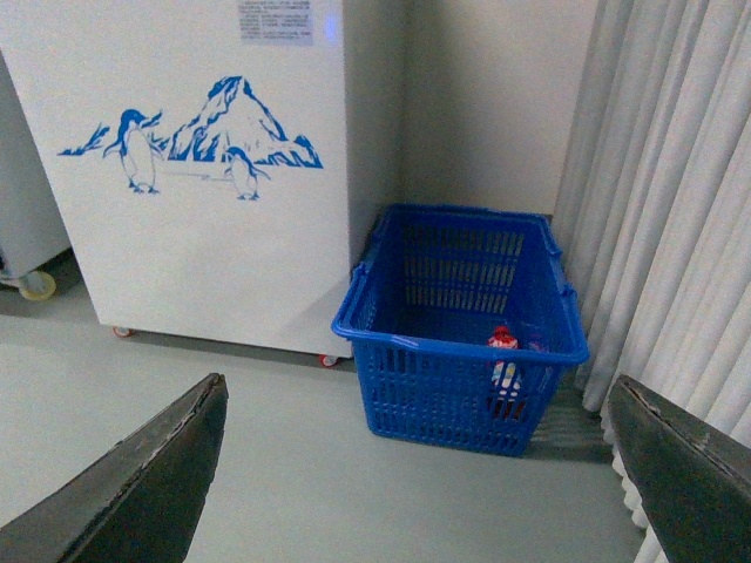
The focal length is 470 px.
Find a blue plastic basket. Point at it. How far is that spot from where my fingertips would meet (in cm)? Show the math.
Where the fingertips would meet: at (412, 392), depth ≈ 10.0 cm
Blue plastic basket: at (458, 405), depth ≈ 71.2 cm
Forward = object depth − fingertip depth = 71.2 − 10.0 = 61.2 cm
Right of the fingertips ≈ 11.7 cm
Down from the fingertips ≈ 15.7 cm
Straight-line distance = √(forward² + right² + down²) = √(61.2² + 11.7² + 15.7²) = 64.3 cm
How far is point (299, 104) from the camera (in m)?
0.636
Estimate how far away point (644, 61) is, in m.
0.665
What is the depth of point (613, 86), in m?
0.752
